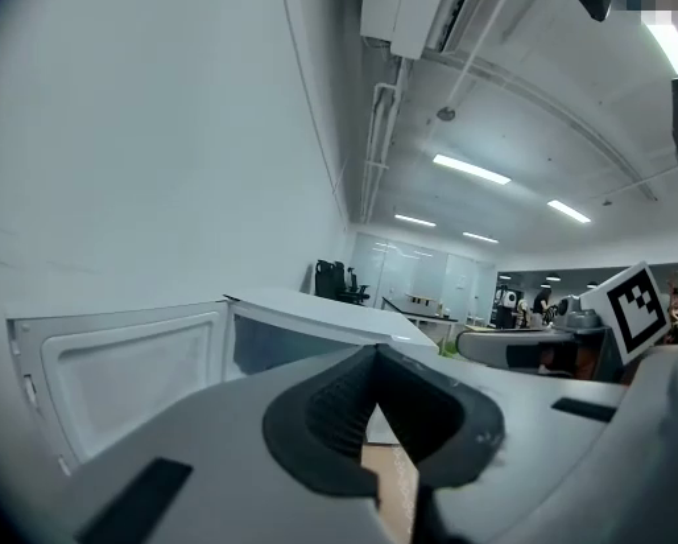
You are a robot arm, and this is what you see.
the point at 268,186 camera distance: 1.06 m.
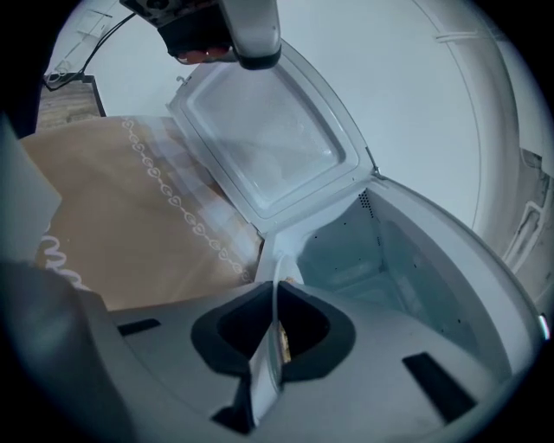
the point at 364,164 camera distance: 0.17 m.
